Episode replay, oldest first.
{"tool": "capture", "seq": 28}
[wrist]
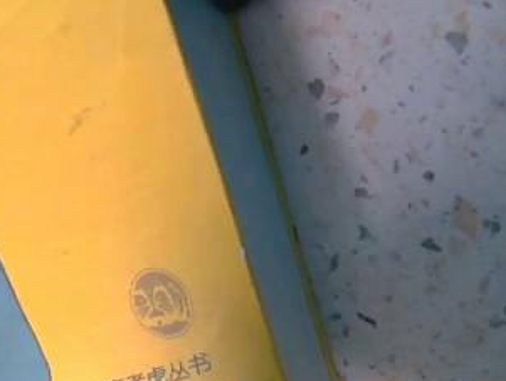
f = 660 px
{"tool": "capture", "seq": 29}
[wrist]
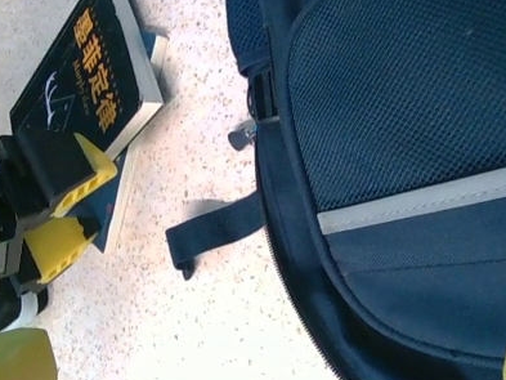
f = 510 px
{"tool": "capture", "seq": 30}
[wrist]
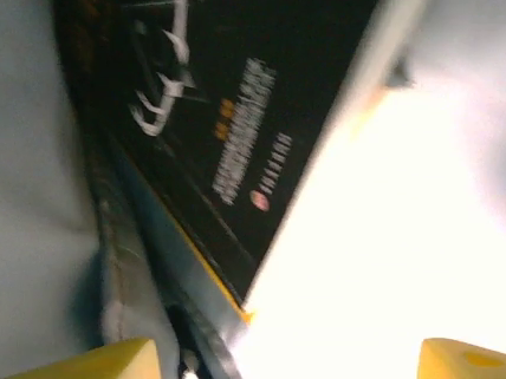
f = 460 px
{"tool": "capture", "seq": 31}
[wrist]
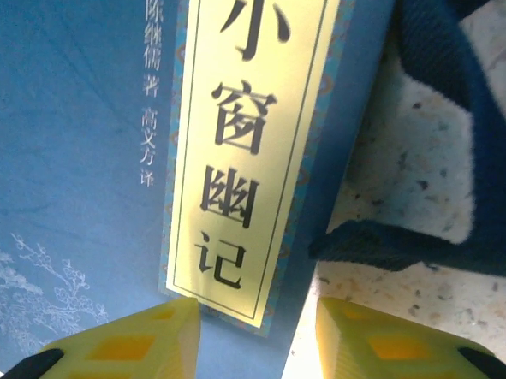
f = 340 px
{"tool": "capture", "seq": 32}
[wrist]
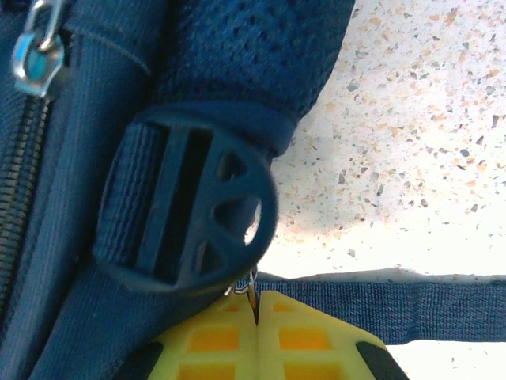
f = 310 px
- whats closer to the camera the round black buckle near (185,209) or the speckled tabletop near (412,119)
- The round black buckle
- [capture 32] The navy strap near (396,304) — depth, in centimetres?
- Roughly 12.7 cm
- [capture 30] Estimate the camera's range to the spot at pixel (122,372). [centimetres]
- Roughly 7.7 cm
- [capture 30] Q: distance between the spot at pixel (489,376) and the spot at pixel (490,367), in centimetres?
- Roughly 0.4 cm
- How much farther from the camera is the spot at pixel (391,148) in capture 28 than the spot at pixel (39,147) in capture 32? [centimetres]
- 2.5 cm
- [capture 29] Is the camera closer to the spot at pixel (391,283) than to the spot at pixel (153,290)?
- Yes
